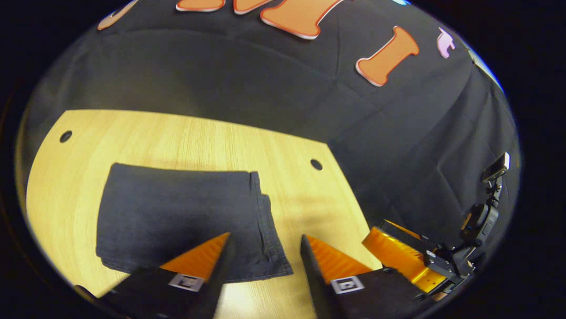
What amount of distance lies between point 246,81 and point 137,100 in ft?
1.184

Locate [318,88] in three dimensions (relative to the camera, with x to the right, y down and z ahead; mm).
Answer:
(107, -238, 451)

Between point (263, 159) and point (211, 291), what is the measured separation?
439 mm

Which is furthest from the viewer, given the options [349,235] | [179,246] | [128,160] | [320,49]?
[349,235]

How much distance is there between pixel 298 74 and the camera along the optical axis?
0.423 m

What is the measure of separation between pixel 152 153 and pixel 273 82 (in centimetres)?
39.8

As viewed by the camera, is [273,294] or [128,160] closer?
[273,294]

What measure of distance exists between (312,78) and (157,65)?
446 mm

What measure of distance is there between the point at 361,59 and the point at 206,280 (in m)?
0.576

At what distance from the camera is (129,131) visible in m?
0.320

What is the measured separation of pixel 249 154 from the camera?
47.7 centimetres

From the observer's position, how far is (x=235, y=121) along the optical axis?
0.536 meters

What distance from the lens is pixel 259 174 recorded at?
442 millimetres

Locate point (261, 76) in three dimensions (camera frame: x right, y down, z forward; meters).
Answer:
(-0.057, -0.272, 0.430)

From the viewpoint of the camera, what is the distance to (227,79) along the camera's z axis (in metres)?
0.422

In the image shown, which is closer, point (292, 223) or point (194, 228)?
point (194, 228)

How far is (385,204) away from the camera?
2.860ft

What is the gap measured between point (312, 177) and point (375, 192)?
1.547 feet

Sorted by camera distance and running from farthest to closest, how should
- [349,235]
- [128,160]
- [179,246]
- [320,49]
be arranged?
[349,235], [320,49], [128,160], [179,246]

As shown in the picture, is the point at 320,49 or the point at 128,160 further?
the point at 320,49

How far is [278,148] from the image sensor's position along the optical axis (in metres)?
0.564

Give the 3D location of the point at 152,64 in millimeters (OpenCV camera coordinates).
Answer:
(-346, -309, 284)

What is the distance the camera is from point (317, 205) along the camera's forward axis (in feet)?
1.630
